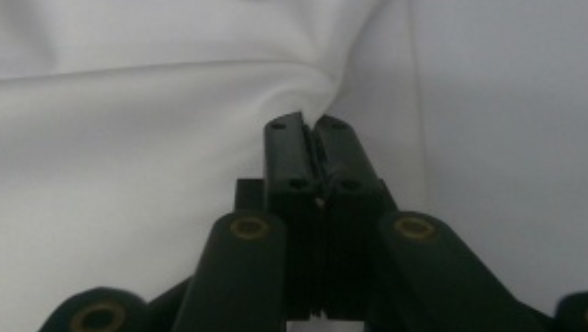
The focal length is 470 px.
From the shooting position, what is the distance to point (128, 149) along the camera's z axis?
126mm

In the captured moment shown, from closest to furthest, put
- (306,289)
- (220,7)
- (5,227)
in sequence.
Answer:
(306,289), (5,227), (220,7)

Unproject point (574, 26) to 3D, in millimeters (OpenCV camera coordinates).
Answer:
(84, -42, 144)

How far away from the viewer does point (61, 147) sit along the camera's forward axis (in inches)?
5.06

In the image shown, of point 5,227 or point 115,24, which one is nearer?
point 5,227

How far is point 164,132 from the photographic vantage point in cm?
12.6

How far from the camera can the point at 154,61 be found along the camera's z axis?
142 millimetres

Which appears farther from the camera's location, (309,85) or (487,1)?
(487,1)

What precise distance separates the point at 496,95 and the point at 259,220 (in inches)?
3.74

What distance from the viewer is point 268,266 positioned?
65 mm

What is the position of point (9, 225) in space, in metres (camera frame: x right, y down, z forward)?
(-0.078, 0.016, 0.124)

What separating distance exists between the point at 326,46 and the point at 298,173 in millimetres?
62

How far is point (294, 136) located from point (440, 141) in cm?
5.7

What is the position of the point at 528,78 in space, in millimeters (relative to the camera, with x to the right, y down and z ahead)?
(68, -26, 140)

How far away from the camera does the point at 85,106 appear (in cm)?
12.8

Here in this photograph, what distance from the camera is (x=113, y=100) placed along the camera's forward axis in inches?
4.98

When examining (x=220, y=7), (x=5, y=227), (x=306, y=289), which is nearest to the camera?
(x=306, y=289)

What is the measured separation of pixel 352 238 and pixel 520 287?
66mm

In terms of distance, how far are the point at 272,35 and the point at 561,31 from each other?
0.284 feet

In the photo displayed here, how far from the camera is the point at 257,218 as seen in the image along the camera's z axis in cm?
7.5

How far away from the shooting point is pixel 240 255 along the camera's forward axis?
67 millimetres

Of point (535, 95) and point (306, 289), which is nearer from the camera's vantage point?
point (306, 289)

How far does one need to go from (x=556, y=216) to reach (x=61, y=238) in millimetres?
129
